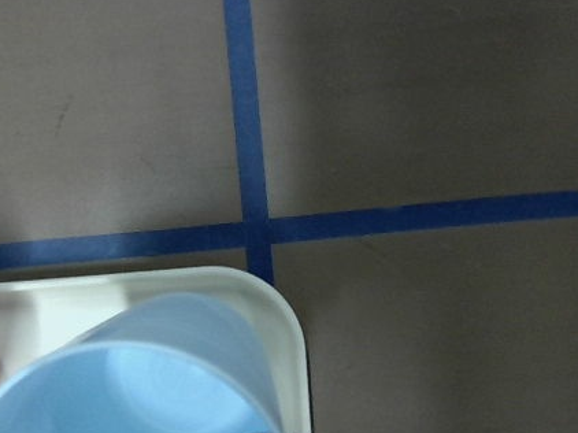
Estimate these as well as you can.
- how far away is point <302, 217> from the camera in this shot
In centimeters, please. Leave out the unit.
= 24.8
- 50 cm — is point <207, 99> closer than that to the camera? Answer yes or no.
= Yes.
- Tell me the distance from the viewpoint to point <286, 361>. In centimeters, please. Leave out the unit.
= 24.9
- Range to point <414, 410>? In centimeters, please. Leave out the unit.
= 25.9
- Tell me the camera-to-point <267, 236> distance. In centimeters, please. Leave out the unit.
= 24.8
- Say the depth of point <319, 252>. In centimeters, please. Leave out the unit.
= 25.0
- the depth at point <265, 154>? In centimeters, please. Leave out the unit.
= 24.4
